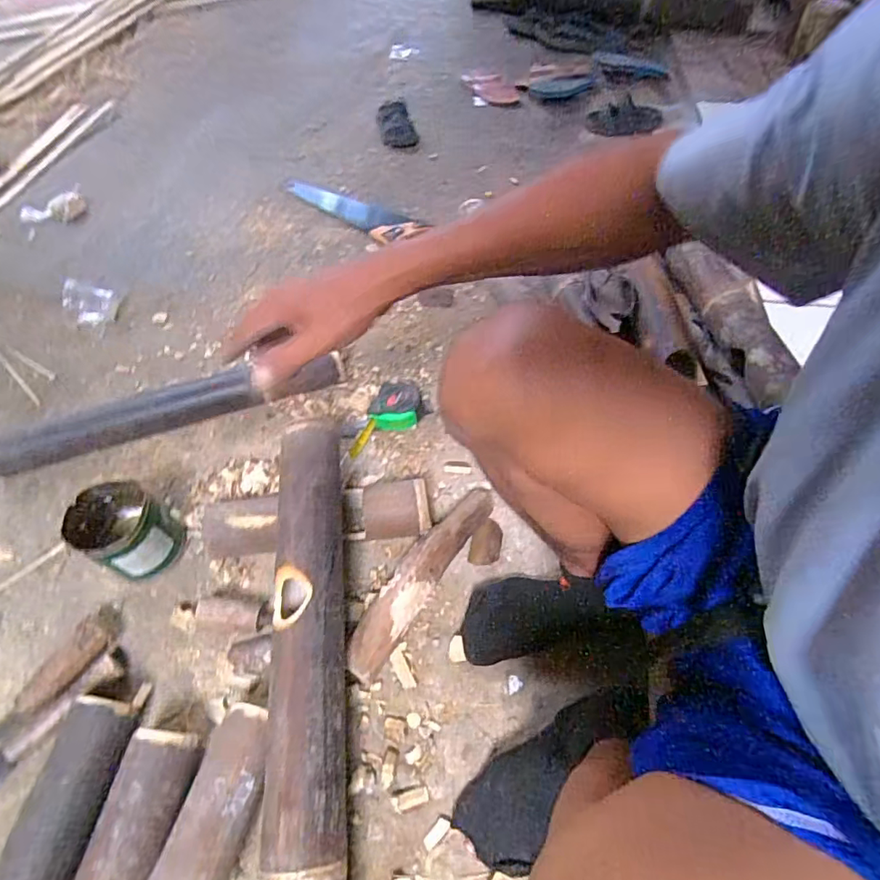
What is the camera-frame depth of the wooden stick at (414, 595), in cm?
69.1
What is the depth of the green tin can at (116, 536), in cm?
67.9
